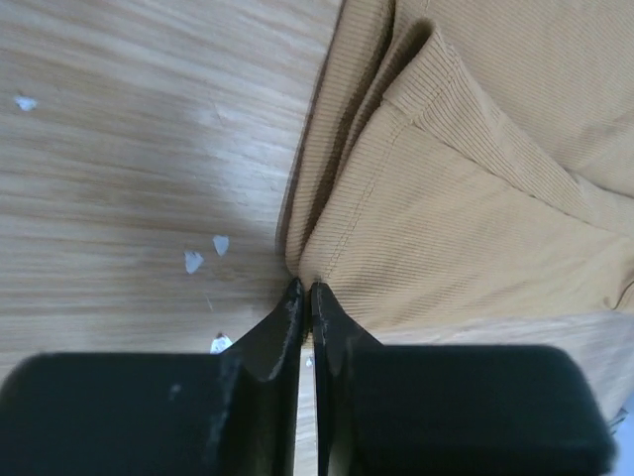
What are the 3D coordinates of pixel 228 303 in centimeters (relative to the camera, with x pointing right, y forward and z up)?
(-3.2, 13.9, -2.3)

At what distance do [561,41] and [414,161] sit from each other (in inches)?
3.85

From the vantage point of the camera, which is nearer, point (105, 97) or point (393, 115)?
point (105, 97)

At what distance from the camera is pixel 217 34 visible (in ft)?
0.334

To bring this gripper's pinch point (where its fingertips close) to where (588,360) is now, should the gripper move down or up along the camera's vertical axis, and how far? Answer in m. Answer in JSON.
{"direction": "down", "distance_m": 0.114}

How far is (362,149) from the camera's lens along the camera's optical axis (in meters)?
0.136

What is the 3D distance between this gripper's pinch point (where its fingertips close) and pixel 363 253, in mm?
27

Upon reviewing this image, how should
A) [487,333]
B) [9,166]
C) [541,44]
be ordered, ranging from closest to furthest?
[9,166] → [541,44] → [487,333]

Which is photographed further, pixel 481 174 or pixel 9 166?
pixel 481 174

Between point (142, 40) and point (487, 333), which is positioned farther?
point (487, 333)

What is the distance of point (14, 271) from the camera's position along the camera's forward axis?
0.100 meters

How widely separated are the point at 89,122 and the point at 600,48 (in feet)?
0.761

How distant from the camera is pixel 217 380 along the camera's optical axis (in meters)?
0.032

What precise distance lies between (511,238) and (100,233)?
201 mm

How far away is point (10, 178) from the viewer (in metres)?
0.091

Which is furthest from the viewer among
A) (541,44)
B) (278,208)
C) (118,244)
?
(541,44)

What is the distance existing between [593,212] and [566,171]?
0.196ft

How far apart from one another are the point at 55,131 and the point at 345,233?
95 millimetres

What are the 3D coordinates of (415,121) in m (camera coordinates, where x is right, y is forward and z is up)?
(0.036, 0.142, 0.043)

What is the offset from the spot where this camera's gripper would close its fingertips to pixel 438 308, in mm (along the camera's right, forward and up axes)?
(69, 61, -19)

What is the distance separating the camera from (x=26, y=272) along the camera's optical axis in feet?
0.331

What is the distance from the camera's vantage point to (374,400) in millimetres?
32

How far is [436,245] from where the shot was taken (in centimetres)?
18.4

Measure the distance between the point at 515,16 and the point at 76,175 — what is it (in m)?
0.169

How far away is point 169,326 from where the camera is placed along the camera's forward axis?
0.428ft

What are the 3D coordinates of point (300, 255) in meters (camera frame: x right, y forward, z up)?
(-0.006, 0.144, -0.006)

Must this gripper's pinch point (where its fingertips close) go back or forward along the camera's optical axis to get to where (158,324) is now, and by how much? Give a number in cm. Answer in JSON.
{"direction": "back", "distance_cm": 2.1}
